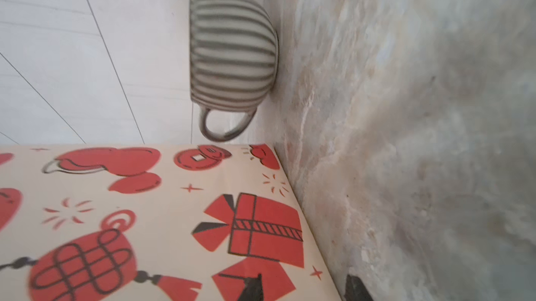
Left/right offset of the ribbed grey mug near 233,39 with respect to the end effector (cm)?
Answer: Should be 5.4cm to the left.
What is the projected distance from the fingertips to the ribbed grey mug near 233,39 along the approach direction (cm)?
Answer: About 16.2cm.
